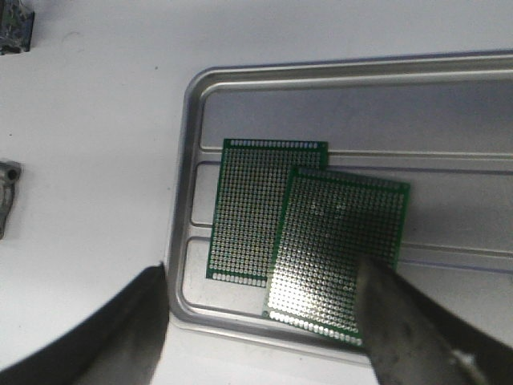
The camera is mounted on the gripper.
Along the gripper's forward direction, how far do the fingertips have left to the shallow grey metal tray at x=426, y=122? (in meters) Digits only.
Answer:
0.100
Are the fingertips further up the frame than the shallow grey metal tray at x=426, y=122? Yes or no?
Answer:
no
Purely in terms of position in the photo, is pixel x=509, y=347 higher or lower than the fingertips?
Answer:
lower
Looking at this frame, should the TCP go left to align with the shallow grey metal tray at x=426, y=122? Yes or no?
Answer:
no
